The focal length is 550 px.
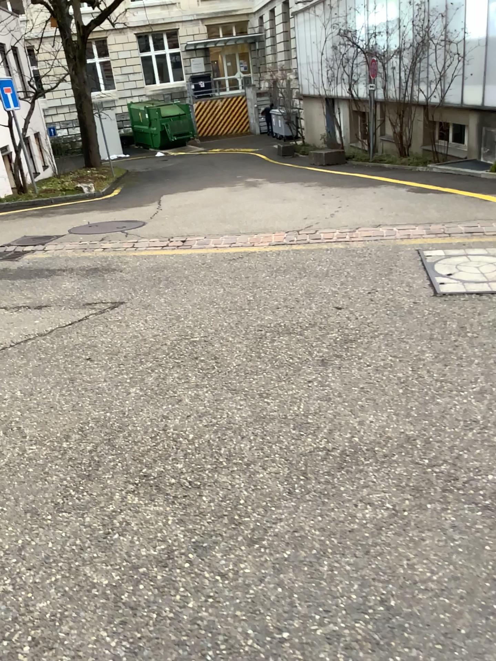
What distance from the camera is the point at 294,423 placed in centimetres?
260

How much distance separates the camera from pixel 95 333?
149 inches

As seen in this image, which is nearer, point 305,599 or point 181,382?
point 305,599

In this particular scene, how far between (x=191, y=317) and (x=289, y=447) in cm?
169

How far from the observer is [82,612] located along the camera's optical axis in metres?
1.74

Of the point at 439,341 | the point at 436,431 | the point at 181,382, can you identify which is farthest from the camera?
the point at 439,341

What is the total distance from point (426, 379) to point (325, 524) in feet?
3.87

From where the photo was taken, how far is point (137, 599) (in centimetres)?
176

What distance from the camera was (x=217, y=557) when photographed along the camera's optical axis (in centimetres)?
189

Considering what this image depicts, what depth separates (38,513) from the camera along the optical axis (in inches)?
85.5

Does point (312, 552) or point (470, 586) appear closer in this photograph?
point (470, 586)

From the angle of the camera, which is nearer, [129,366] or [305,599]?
[305,599]

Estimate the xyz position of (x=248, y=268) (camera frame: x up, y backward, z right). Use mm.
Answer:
(487, -4852, 10)

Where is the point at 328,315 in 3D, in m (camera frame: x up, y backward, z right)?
(0.06, -3.76, 0.56)

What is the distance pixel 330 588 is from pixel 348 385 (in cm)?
129

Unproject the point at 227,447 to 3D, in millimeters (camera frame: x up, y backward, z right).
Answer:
(-559, -2471, -88)

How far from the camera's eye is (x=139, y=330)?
12.3ft

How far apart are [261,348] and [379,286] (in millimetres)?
1318

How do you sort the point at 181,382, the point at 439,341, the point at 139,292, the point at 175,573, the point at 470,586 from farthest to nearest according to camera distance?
the point at 139,292, the point at 439,341, the point at 181,382, the point at 175,573, the point at 470,586

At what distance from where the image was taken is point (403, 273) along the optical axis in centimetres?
441

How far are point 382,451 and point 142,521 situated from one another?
1041 millimetres

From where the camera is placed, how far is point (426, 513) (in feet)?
6.57

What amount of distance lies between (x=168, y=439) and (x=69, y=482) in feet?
1.55
